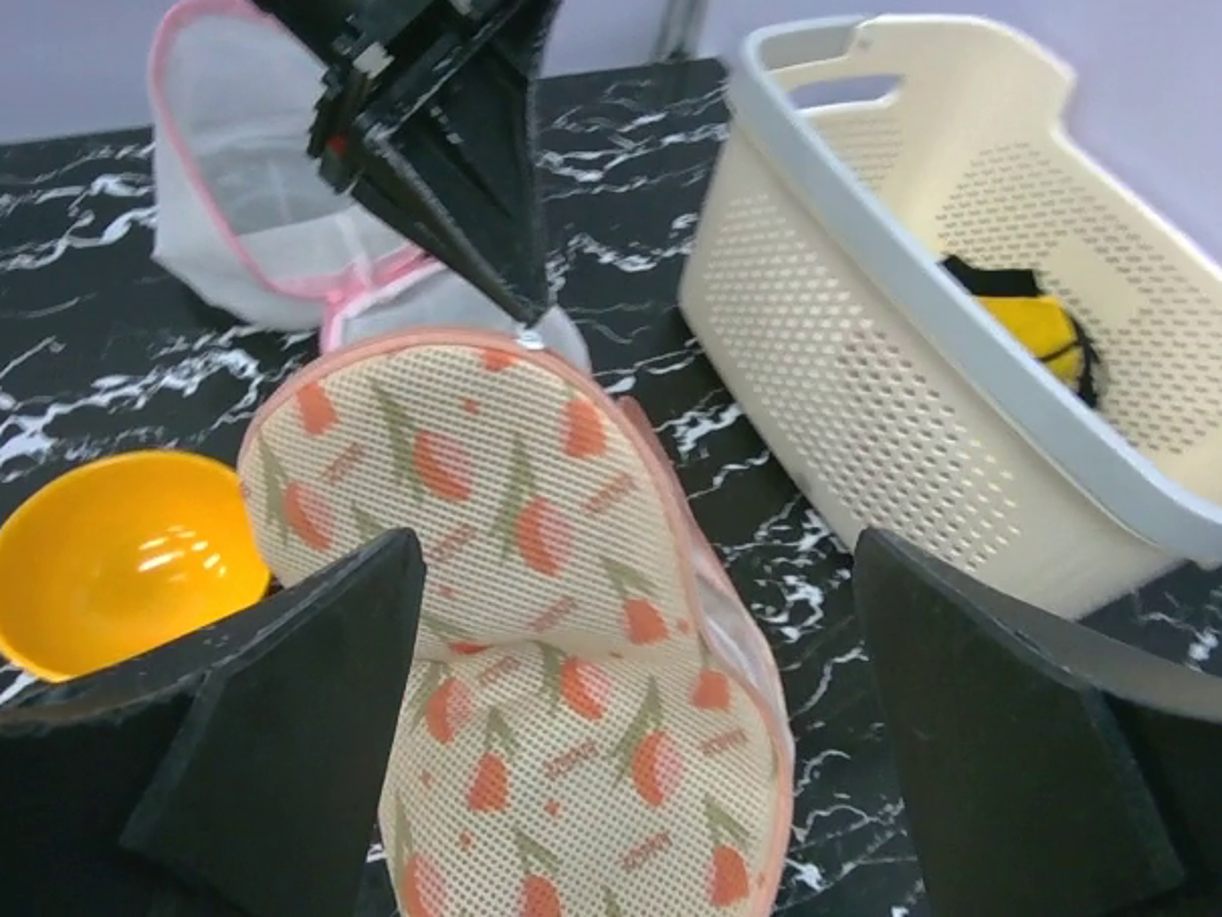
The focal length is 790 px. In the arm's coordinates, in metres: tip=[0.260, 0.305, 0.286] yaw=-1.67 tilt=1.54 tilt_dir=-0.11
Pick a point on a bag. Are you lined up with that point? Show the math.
Bag: pixel (542, 615)
Where the gripper would land if it went straight down: (515, 818)
Gap right in the picture ≈ -0.002 m
Gap up in the picture ≈ 0.058 m
Picture right, in the arm's axes = (cos(yaw), sin(yaw)) = (cos(-1.67), sin(-1.67)) = (-0.099, -0.995)
Picture up, in the arm's axes = (-sin(yaw), cos(yaw)) = (0.995, -0.099)
Move = gap right * picture right + gap up * picture up = -0.002 * (-0.099, -0.995) + 0.058 * (0.995, -0.099) = (0.058, -0.004) m
Target = tip + move = (0.260, 0.305) + (0.058, -0.004) = (0.318, 0.301) m
Length of the move = sqrt(0.058^2 + (-0.004)^2) = 0.058 m
Lined up (within 0.02 m)? 0.058 >= 0.02, so no
